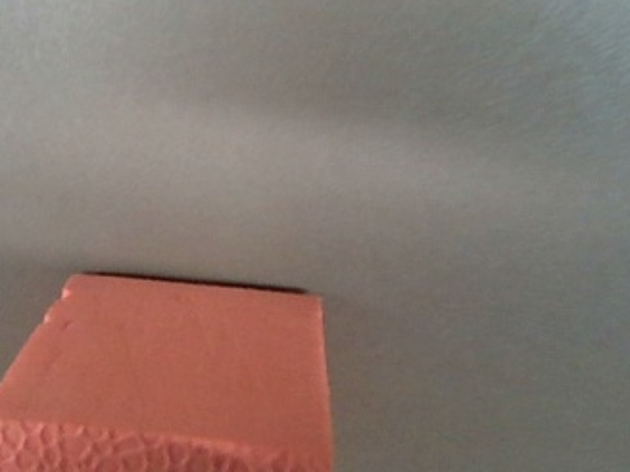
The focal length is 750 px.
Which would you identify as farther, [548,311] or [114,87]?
[548,311]

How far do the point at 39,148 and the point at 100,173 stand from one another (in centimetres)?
1.5

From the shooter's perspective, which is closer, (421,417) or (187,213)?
(187,213)

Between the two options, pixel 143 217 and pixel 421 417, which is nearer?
pixel 143 217

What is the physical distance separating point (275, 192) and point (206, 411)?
0.06 meters

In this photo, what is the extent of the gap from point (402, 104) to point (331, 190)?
0.03m

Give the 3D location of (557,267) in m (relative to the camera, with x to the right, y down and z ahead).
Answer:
(0.056, 0.007, 0.183)

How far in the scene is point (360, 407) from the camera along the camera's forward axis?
19.4 cm

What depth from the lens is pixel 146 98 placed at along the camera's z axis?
0.16 meters

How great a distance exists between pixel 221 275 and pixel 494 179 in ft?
0.22

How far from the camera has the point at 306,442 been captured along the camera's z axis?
0.13 metres

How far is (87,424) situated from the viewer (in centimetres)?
12.2

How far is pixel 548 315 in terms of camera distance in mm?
187

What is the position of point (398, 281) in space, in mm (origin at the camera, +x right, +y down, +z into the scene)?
(19, 11, 182)

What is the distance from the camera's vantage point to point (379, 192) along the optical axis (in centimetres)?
17.4

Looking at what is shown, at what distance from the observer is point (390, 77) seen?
165mm

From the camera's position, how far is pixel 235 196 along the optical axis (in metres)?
0.17

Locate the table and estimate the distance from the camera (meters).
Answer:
(206, 54), 0.161 meters
